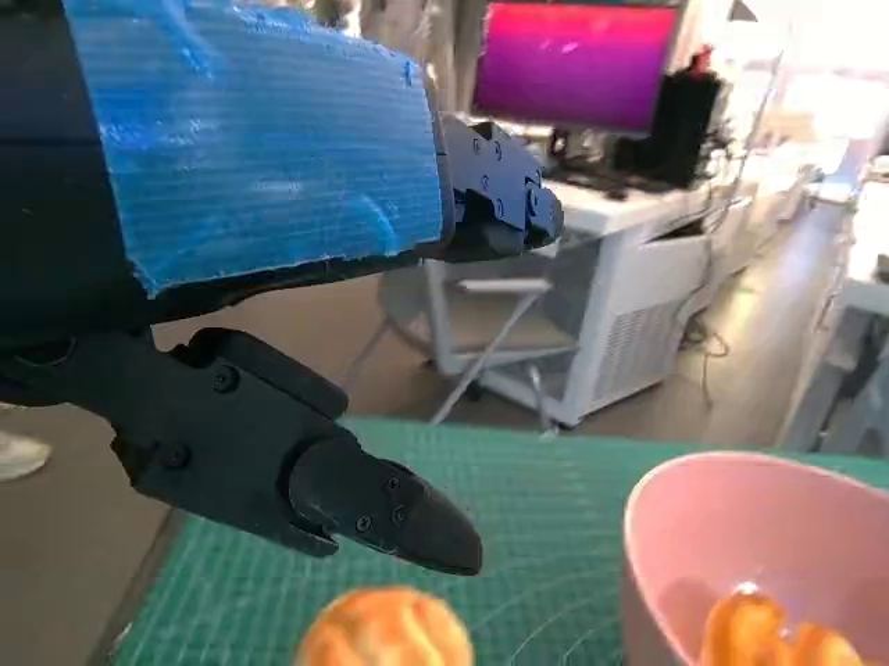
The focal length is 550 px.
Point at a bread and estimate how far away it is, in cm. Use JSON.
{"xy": [385, 627], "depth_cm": 22.7}
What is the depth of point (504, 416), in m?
1.495
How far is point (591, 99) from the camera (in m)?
1.294
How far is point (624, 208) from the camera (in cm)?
125.0
